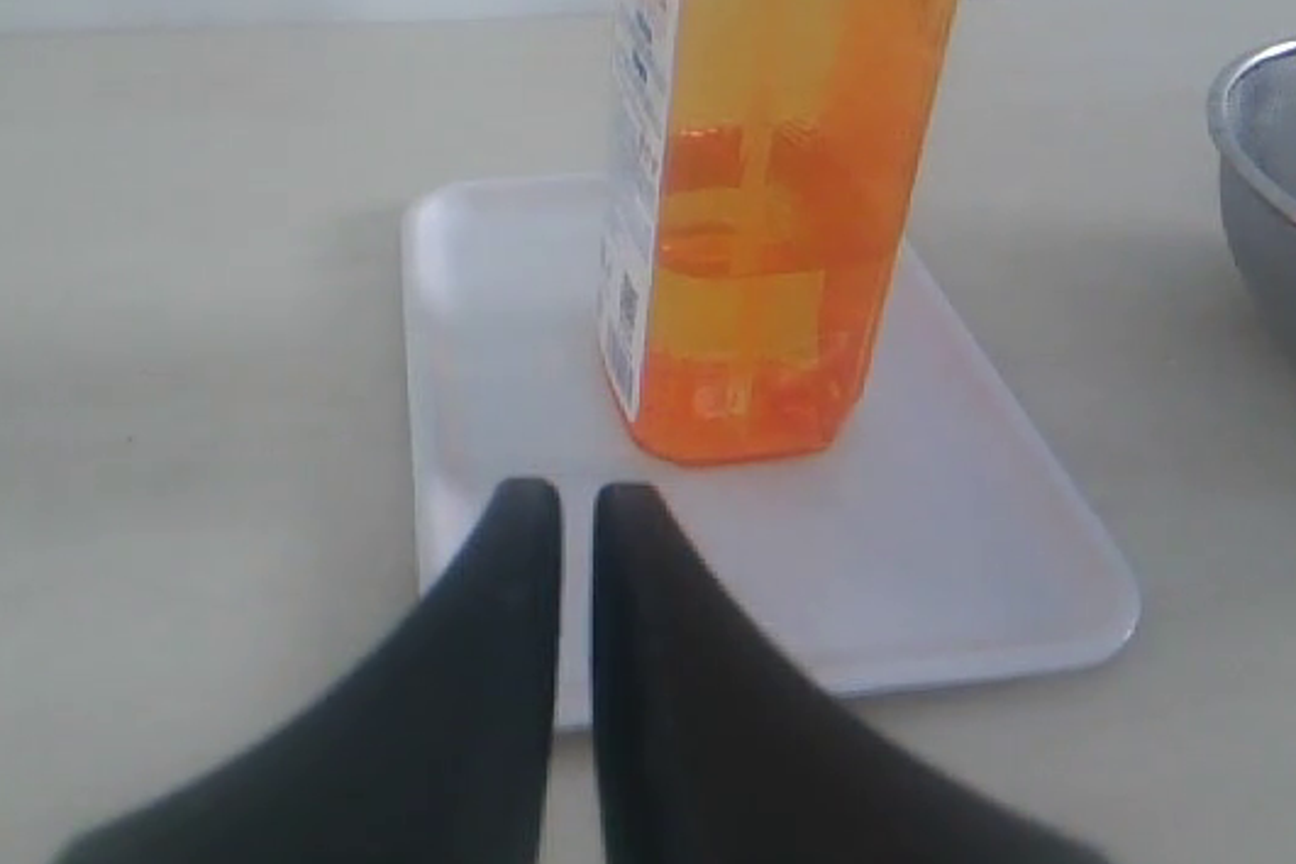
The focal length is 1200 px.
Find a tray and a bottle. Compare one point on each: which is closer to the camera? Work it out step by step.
Tray: pixel (967, 540), depth: about 35.7 cm
Bottle: pixel (784, 125), depth: about 30.9 cm
Comparison: 30.9 < 35.7
Closer to the camera: bottle
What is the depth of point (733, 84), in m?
0.30
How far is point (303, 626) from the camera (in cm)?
33.0
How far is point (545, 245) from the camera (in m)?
0.48
